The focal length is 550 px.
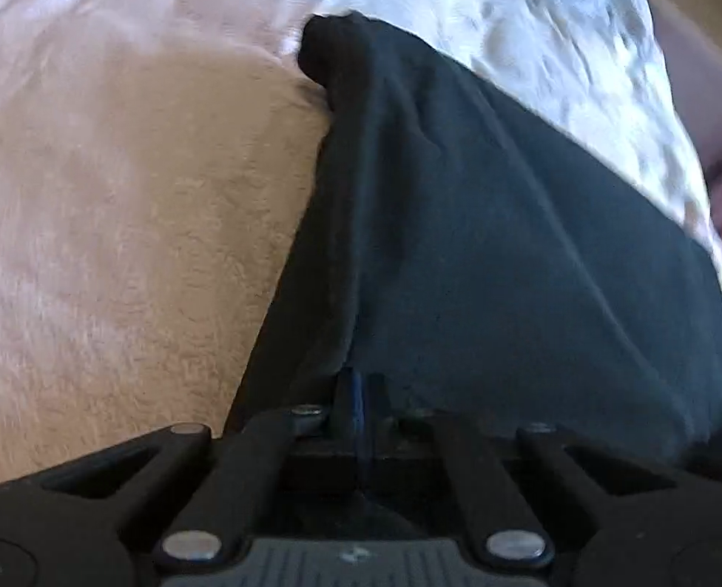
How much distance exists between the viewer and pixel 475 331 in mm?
179

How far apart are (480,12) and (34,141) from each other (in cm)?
33.0

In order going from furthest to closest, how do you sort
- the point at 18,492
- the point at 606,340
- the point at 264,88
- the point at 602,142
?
the point at 602,142
the point at 264,88
the point at 606,340
the point at 18,492

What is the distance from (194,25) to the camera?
279 mm

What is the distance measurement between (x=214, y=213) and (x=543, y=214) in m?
0.132

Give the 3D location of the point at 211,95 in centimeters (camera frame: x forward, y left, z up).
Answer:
(25.2, 7.4, 9.7)

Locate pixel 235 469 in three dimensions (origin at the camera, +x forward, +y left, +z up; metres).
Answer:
(0.080, 0.019, -0.027)

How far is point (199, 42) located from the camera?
10.69 inches

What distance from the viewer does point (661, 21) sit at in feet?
2.459

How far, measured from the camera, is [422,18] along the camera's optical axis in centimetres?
34.2

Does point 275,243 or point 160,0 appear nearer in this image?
point 275,243

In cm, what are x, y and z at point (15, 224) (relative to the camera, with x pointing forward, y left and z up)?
(18.4, 13.5, 2.5)

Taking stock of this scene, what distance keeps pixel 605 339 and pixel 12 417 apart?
21.0 centimetres

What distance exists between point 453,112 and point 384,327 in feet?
0.330

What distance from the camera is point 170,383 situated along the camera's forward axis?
0.175 meters

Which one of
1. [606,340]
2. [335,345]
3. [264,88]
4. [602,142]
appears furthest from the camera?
[602,142]

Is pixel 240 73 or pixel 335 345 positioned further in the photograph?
pixel 240 73

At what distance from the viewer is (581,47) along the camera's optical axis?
40.6 cm

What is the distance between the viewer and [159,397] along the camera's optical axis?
0.171 metres

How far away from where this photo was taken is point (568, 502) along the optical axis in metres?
0.073

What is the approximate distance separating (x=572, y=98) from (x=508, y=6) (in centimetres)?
11.9

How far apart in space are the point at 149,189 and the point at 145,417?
0.318ft
